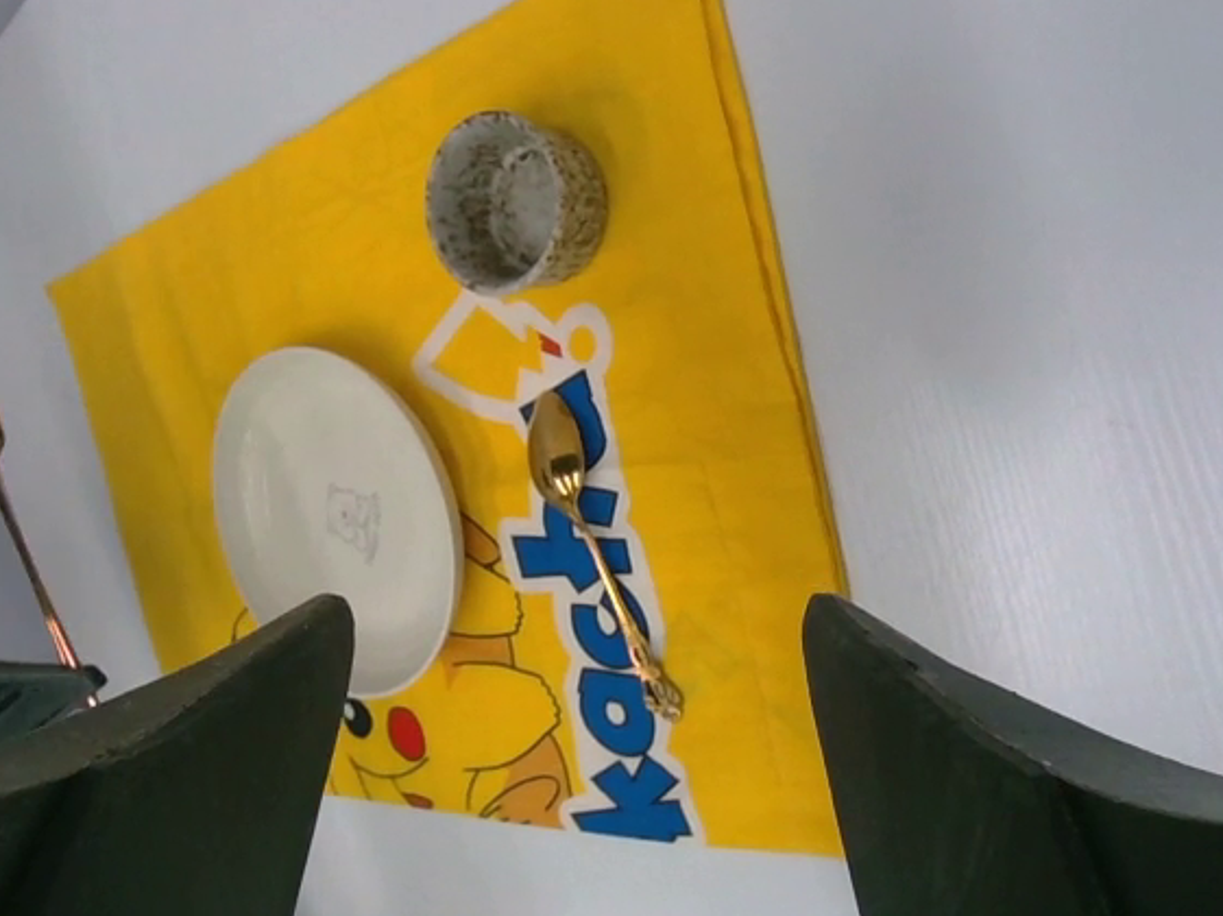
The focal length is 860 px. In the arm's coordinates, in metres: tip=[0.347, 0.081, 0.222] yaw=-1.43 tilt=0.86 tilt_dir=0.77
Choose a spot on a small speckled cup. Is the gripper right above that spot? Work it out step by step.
Small speckled cup: pixel (517, 193)
Spot straight below the gripper: (895, 450)
Error right in the image ≈ -0.168 m
Error up in the image ≈ 0.099 m
Image right, in the arm's axes = (cos(yaw), sin(yaw)) = (cos(-1.43), sin(-1.43)) = (0.140, -0.990)
Image up, in the arm's axes = (-sin(yaw), cos(yaw)) = (0.990, 0.140)
Move = error right × image right + error up × image up = -0.168 × (0.140, -0.990) + 0.099 × (0.990, 0.140) = (0.074, 0.180) m
Goal = tip + move = (0.347, 0.081) + (0.074, 0.180) = (0.421, 0.261) m
Length of the move = √(0.074² + 0.180²) = 0.195 m
Lined up (within 0.02 m)? 0.195 ≥ 0.02, so no
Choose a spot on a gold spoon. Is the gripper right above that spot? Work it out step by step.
Gold spoon: pixel (556, 443)
Spot straight below the gripper: (895, 450)
Error right in the image ≈ -0.150 m
Error up in the image ≈ -0.012 m
Image right, in the arm's axes = (cos(yaw), sin(yaw)) = (cos(-1.43), sin(-1.43)) = (0.140, -0.990)
Image up, in the arm's axes = (-sin(yaw), cos(yaw)) = (0.990, 0.140)
Move = error right × image right + error up × image up = -0.150 × (0.140, -0.990) + (-0.012) × (0.990, 0.140) = (-0.033, 0.147) m
Goal = tip + move = (0.347, 0.081) + (-0.033, 0.147) = (0.314, 0.228) m
Length of the move = √((-0.033)² + 0.147²) = 0.151 m
Lined up (within 0.02 m)? 0.151 ≥ 0.02, so no
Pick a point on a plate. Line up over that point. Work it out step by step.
Plate: pixel (332, 491)
Spot straight below the gripper: (895, 450)
Error right in the image ≈ -0.312 m
Error up in the image ≈ -0.057 m
Image right, in the arm's axes = (cos(yaw), sin(yaw)) = (cos(-1.43), sin(-1.43)) = (0.140, -0.990)
Image up, in the arm's axes = (-sin(yaw), cos(yaw)) = (0.990, 0.140)
Move = error right × image right + error up × image up = -0.312 × (0.140, -0.990) + (-0.057) × (0.990, 0.140) = (-0.100, 0.301) m
Goal = tip + move = (0.347, 0.081) + (-0.100, 0.301) = (0.247, 0.382) m
Length of the move = √((-0.100)² + 0.301²) = 0.317 m
Lined up before the move (within 0.02 m)? 0.317 ≥ 0.02, so no
